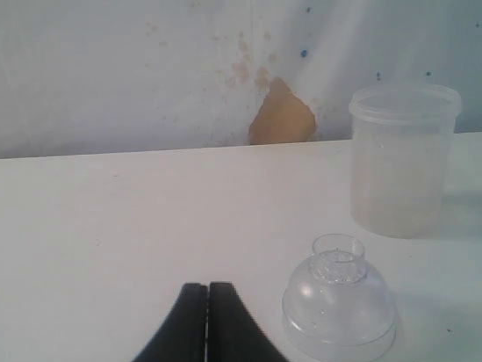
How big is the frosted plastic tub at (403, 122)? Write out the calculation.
Physical span ≈ 15.8 cm
Edges: (405, 84), (405, 237)
Span in the image = 237 − 84 = 153 px
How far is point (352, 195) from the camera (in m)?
0.487
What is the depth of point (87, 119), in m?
0.722
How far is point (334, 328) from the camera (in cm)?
32.9
